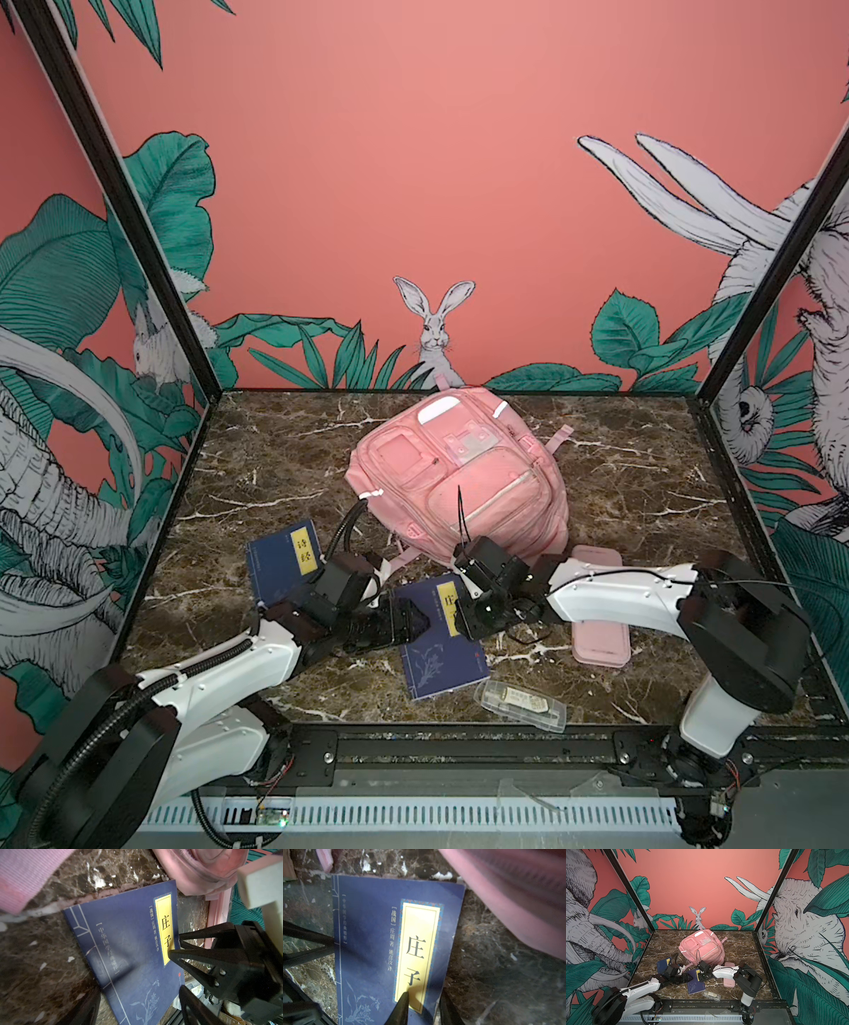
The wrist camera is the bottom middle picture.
Current distance from fingertips to the yellow label seen at (417, 925)? A rough figure will do.
Answer: 6cm
